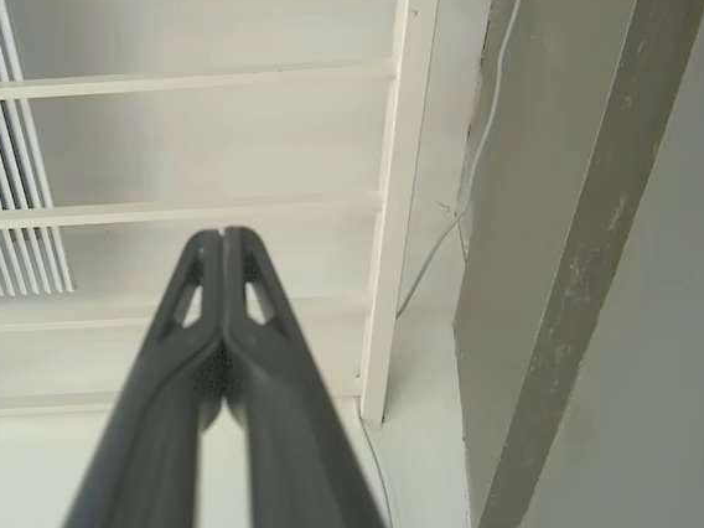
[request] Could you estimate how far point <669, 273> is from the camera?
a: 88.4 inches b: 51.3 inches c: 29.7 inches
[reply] c: 29.7 inches
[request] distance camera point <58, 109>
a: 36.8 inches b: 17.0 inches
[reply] a: 36.8 inches
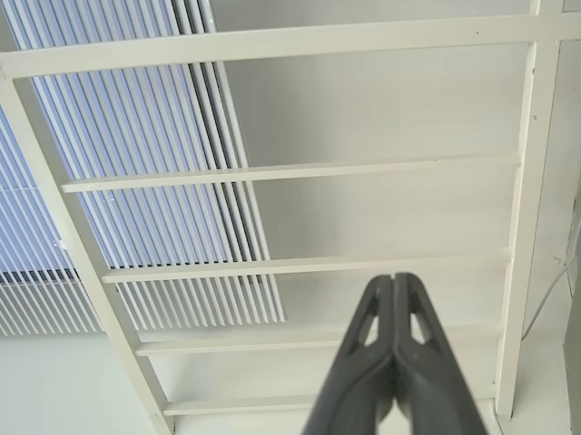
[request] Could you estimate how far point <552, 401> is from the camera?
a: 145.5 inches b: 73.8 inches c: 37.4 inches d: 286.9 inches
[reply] c: 37.4 inches
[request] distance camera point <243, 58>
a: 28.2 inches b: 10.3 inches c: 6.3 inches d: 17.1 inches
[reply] a: 28.2 inches
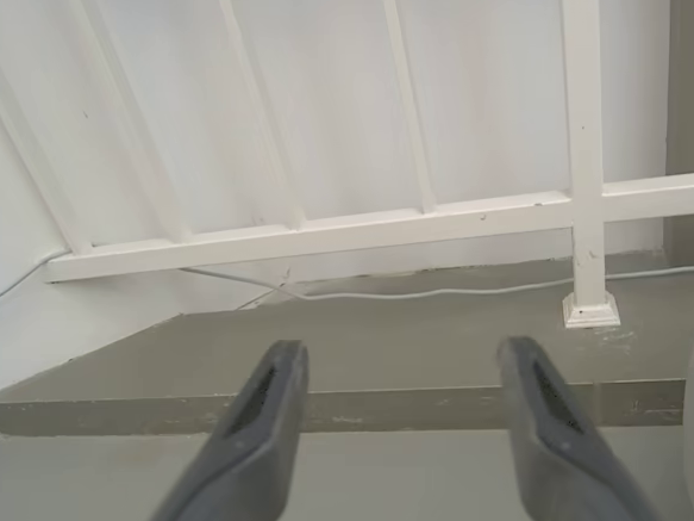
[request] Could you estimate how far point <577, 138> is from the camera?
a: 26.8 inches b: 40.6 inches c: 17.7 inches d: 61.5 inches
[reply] a: 26.8 inches
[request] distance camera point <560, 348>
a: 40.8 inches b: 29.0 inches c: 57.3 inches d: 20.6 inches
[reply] b: 29.0 inches
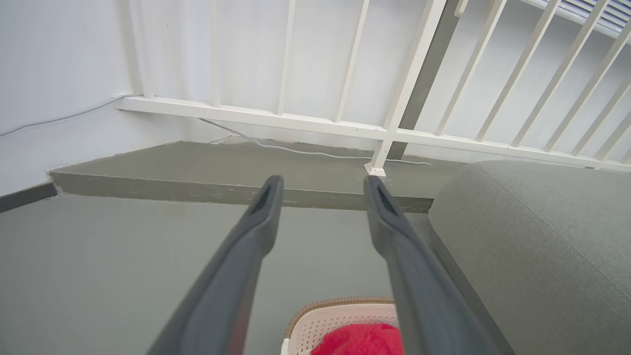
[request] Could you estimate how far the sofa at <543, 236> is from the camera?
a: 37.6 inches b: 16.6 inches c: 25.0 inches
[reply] b: 16.6 inches
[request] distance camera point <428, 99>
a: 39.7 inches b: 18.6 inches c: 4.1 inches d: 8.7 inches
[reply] a: 39.7 inches
